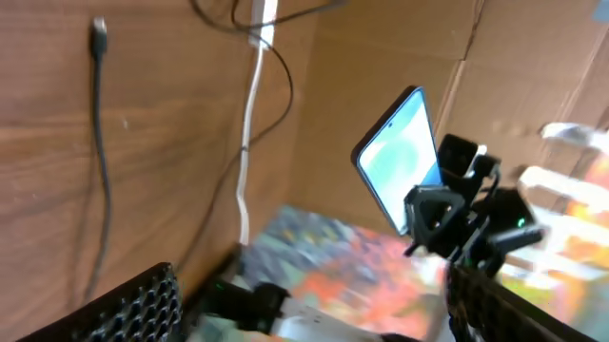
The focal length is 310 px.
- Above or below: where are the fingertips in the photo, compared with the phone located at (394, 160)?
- below
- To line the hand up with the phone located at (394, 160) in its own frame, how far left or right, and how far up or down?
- 7.1cm to the right, 2.8cm down
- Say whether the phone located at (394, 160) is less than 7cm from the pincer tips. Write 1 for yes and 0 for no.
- 0
